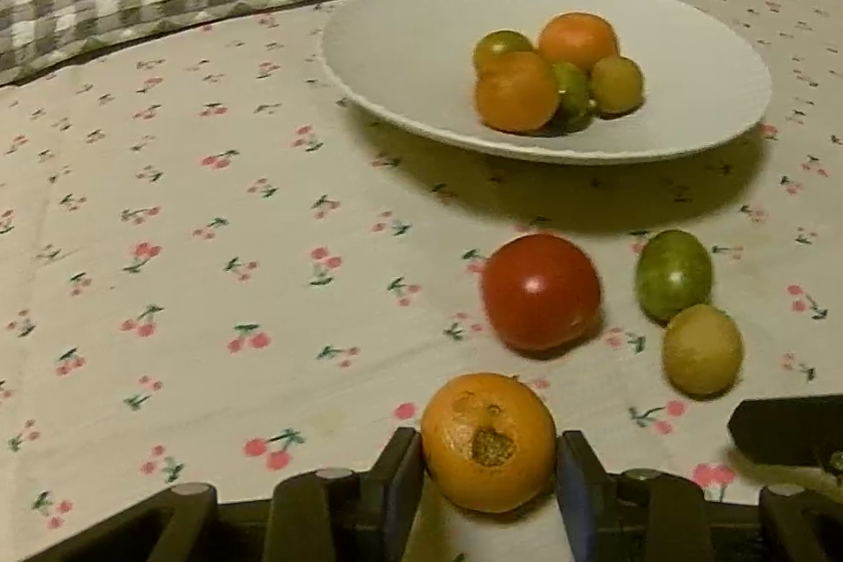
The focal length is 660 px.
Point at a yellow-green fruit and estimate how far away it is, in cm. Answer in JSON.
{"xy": [701, 348], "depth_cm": 18.9}
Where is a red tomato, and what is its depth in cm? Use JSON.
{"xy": [541, 290], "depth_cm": 19.4}
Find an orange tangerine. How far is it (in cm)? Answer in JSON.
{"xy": [488, 441], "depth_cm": 14.5}
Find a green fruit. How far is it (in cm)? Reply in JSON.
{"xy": [672, 275], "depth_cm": 20.9}
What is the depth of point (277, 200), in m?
0.260
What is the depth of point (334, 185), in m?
0.264
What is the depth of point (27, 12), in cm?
32.6
